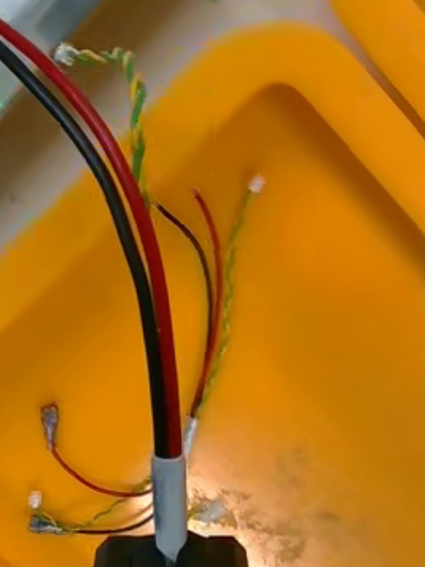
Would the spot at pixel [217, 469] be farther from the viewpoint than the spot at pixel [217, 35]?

Yes.

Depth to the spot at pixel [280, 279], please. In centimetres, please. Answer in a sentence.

It's roughly 24.7 centimeters from the lens.

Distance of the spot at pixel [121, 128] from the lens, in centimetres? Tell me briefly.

Roughly 23.0 centimeters.

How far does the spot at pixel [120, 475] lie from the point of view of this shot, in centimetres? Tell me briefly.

Somewhere near 29.4 centimeters.

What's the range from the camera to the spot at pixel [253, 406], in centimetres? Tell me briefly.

27.2 centimeters or so.

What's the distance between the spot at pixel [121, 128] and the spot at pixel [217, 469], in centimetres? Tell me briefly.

15.6 centimeters or so.

